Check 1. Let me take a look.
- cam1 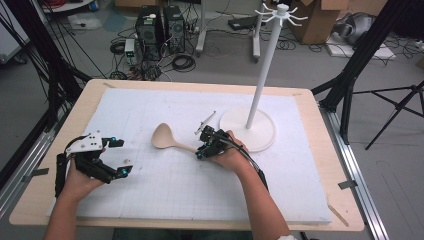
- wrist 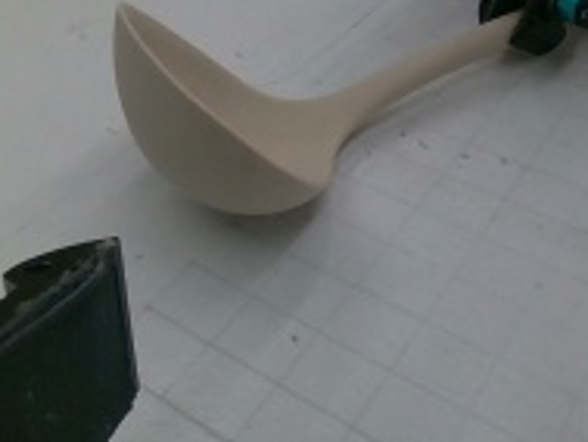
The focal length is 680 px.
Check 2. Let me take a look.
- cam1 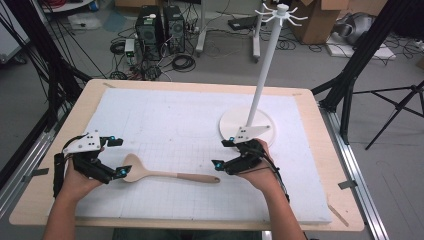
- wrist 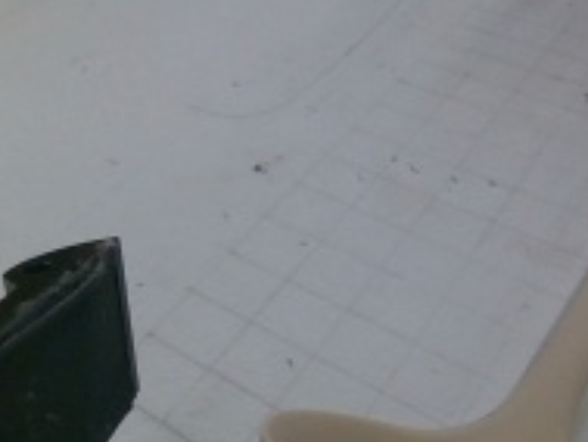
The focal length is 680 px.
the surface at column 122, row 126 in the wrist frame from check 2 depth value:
28.9 cm.
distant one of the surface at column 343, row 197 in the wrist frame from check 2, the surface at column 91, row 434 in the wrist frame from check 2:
The surface at column 343, row 197 in the wrist frame from check 2.
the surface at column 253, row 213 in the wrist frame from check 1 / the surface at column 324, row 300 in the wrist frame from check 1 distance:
3.4 cm.
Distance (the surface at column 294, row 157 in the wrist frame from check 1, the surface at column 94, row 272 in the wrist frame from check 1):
14.3 cm.
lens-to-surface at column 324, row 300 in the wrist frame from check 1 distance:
19.6 cm.
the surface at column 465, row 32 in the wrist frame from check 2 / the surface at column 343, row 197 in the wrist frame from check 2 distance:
14.0 cm.
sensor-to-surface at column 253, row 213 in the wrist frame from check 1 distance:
20.5 cm.
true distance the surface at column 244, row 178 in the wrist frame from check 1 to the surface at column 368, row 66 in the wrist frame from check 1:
11.6 cm.
